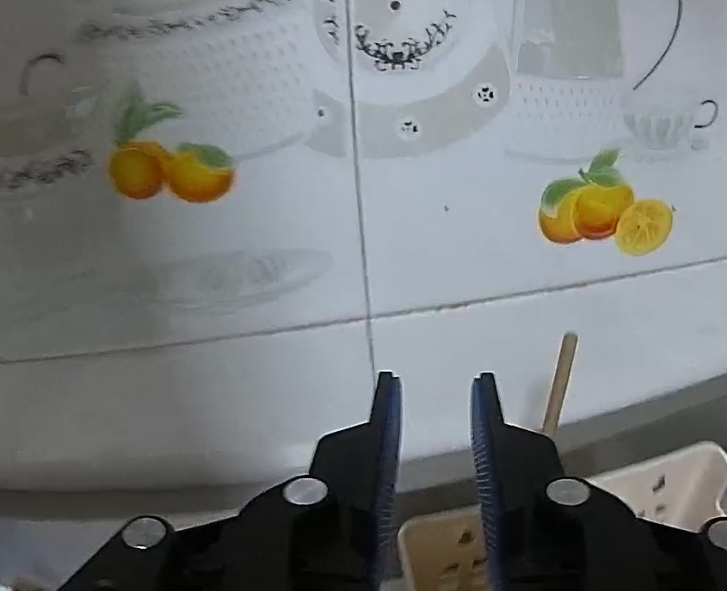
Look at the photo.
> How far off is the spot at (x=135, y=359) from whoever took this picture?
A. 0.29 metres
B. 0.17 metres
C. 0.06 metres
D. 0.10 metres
A
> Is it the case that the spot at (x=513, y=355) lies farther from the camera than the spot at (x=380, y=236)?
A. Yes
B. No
A
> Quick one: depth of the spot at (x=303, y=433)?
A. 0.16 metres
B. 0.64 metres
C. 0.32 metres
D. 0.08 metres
C
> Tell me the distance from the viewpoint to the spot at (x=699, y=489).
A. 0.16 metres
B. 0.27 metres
B
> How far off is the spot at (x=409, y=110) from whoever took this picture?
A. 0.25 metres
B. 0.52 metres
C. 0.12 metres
A
